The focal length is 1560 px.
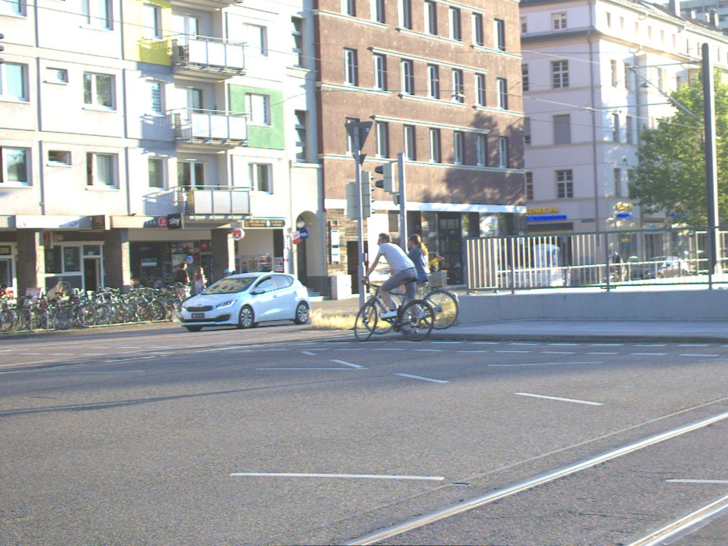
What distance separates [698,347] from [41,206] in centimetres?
3340

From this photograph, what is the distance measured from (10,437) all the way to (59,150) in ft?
133

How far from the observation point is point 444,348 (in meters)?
23.3

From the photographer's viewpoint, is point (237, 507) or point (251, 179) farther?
point (251, 179)

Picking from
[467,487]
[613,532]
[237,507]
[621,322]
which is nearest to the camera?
[613,532]

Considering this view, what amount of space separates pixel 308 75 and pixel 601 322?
39.7 m

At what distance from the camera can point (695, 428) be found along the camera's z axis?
13047 mm

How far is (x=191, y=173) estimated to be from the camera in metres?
58.6

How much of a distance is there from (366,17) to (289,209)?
10.8 metres

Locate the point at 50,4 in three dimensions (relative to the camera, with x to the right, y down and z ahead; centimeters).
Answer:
(-1053, -893, 5242)

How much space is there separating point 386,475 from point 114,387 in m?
7.72

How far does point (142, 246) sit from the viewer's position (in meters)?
56.5

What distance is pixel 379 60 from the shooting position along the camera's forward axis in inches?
2789

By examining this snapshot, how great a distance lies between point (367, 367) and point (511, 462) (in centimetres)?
898

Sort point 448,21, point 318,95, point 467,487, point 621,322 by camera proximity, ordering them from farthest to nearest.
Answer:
1. point 448,21
2. point 318,95
3. point 621,322
4. point 467,487

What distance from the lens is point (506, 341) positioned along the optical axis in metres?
24.8

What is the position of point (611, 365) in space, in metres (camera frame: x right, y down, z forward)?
(3.10, 1.15, 19.46)

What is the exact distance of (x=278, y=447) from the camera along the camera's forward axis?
12236 millimetres

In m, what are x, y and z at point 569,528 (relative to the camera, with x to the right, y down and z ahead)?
(1.12, 1.39, 8.51)

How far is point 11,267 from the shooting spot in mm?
57041

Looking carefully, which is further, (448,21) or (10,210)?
(448,21)

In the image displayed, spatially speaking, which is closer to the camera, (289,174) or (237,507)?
(237,507)

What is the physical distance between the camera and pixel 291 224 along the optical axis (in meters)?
64.9
